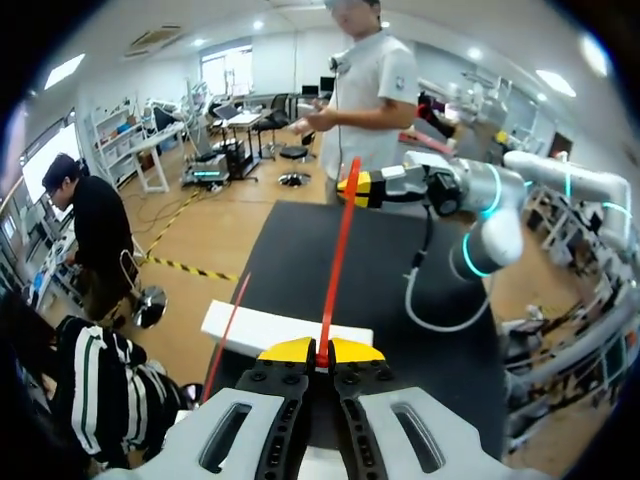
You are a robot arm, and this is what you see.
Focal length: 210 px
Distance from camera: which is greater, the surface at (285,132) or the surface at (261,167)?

the surface at (285,132)

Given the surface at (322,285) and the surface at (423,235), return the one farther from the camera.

the surface at (423,235)

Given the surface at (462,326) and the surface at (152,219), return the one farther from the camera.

the surface at (152,219)

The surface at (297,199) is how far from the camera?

2.06 metres

